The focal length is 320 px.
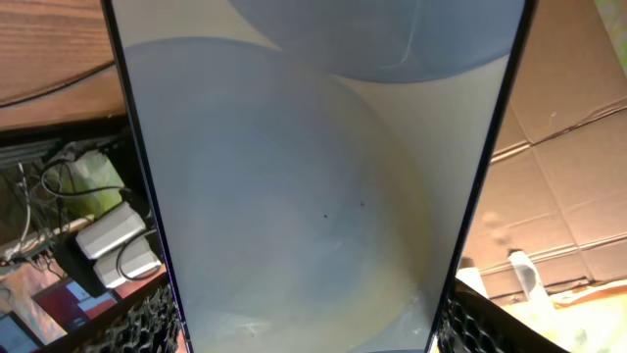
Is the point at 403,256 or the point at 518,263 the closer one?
the point at 403,256

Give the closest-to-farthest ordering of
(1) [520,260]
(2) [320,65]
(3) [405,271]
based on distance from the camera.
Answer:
(2) [320,65], (3) [405,271], (1) [520,260]

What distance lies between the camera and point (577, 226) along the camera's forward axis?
0.815m

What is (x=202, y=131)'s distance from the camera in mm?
70

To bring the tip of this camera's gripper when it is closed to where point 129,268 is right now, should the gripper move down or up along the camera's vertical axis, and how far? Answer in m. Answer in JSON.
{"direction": "down", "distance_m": 0.117}

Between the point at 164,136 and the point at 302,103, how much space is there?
0.032 metres

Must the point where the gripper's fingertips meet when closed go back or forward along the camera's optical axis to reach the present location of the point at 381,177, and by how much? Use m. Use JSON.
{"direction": "back", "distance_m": 0.023}

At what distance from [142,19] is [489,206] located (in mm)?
963

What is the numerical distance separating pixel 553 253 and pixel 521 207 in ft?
0.512

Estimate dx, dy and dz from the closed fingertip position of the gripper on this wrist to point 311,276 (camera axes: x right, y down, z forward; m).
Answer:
(0.000, -0.007, -0.011)

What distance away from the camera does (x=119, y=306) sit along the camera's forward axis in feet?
0.229

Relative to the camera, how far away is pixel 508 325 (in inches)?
2.53

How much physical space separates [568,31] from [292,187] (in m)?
0.915

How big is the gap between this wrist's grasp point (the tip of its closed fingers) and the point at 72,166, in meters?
0.466

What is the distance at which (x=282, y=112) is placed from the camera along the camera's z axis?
6.7 cm

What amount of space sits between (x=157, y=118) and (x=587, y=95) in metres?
0.954

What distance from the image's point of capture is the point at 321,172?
0.072 metres

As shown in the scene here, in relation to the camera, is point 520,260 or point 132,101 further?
point 520,260

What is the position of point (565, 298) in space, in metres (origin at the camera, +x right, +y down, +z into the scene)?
(0.698, 0.338, 0.874)

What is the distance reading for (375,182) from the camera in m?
0.073

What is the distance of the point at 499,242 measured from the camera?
0.889 metres

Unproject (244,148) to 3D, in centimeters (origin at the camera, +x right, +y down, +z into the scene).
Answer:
(-1.6, -0.6, 7.1)

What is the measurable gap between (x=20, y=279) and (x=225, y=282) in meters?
2.084

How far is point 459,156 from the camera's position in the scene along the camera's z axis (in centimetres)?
6.9

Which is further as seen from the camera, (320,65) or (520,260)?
(520,260)

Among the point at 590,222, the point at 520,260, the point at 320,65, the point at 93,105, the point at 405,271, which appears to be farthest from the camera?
the point at 520,260

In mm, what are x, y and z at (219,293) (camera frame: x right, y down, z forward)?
(-26, 32, 87)
